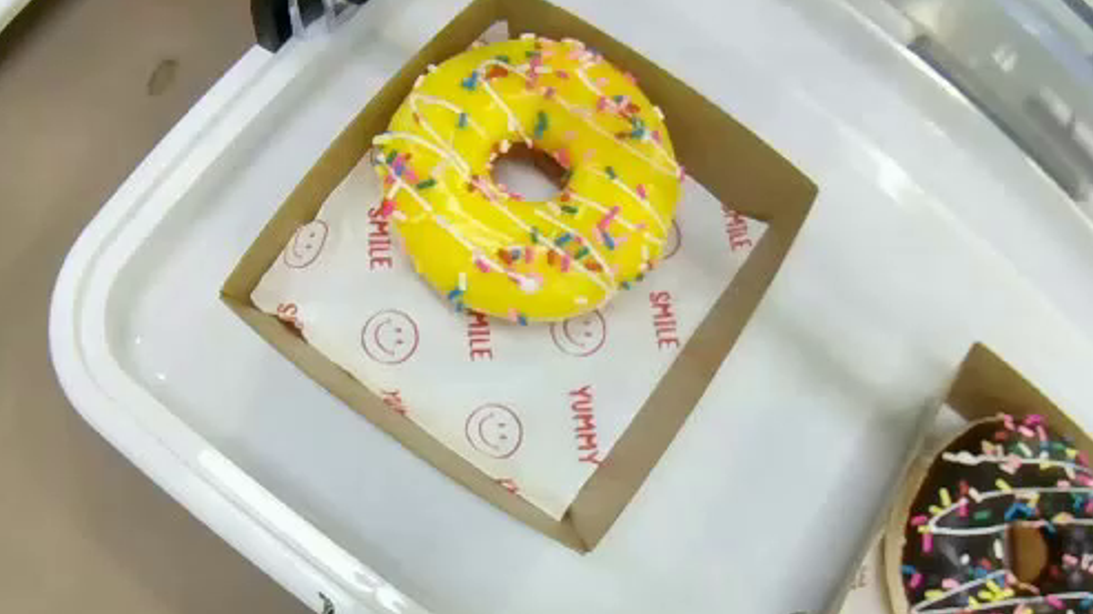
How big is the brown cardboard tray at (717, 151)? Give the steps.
True size: about 13.5 cm
Opposite edges: (349, 126), (709, 380)
Apparent size = sqrt((709 - 349)^2 + (380 - 126)^2) = 441 px
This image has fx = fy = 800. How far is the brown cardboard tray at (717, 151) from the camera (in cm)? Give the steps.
Depth = focal length * true size / apparent size = 800 * 13.5 / 441 = 24.5 cm
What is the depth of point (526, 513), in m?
0.23
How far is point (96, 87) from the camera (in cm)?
25.5
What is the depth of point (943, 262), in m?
0.28
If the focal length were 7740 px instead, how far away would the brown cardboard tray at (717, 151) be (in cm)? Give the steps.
Depth = focal length * true size / apparent size = 7740 * 13.5 / 441 = 236.9 cm
